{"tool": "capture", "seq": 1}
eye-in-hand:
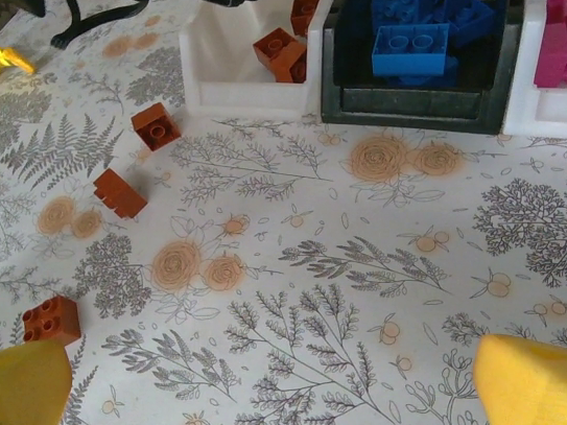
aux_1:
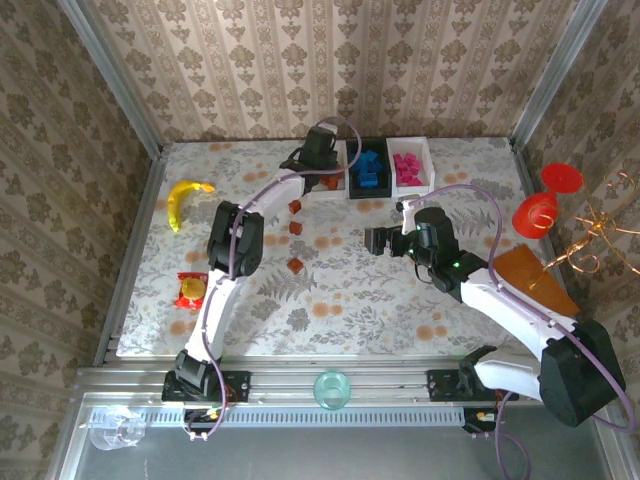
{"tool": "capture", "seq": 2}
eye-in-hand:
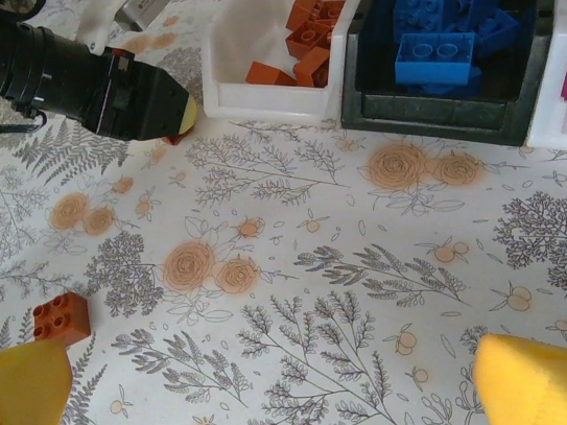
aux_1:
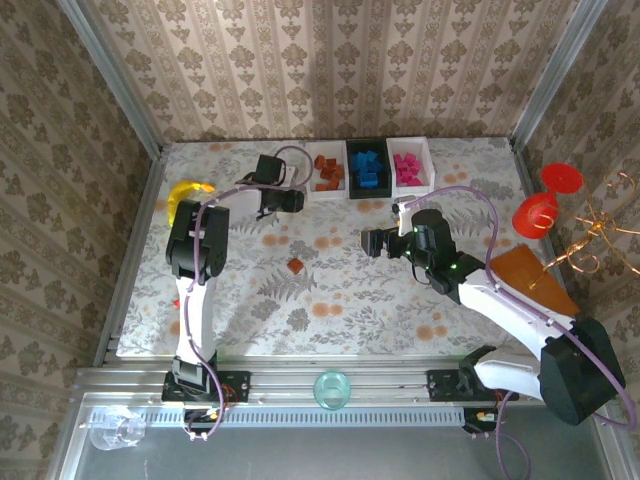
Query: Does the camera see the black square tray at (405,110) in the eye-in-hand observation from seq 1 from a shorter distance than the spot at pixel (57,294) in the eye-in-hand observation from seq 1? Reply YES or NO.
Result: YES
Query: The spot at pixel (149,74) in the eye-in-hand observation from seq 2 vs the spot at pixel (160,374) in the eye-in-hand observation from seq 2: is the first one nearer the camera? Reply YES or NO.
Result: NO
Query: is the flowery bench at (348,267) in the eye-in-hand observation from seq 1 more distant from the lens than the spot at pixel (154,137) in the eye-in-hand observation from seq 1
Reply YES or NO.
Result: NO
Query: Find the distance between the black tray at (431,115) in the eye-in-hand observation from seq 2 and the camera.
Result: 27.7 cm
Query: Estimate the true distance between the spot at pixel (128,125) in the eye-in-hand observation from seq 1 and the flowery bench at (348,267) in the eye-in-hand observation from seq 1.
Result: 27.0 cm
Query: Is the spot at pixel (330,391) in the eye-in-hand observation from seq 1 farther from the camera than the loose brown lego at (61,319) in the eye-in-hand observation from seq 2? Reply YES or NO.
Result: NO
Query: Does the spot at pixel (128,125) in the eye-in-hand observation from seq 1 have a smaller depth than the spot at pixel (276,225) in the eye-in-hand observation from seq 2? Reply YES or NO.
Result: NO
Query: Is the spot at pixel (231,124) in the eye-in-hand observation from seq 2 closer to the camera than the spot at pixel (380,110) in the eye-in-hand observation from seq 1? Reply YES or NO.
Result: NO
